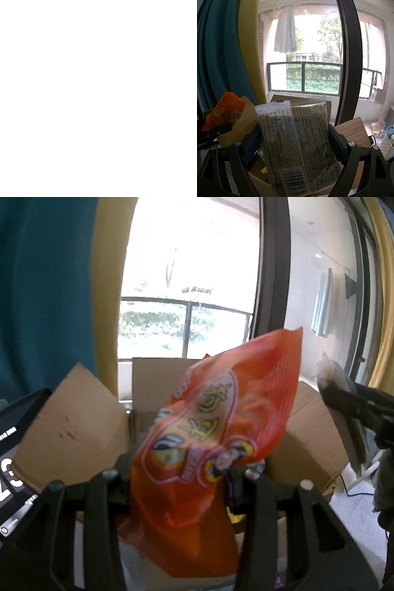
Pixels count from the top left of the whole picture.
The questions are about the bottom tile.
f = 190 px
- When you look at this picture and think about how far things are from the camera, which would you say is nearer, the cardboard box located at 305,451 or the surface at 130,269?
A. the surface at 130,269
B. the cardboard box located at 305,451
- B
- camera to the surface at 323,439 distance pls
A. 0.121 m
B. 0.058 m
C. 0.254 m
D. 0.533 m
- C
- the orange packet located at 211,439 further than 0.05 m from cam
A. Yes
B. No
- A
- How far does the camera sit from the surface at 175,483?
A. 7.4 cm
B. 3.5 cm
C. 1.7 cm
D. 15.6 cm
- A
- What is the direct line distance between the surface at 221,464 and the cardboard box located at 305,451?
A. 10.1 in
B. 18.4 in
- A
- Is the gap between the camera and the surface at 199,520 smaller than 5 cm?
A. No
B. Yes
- A
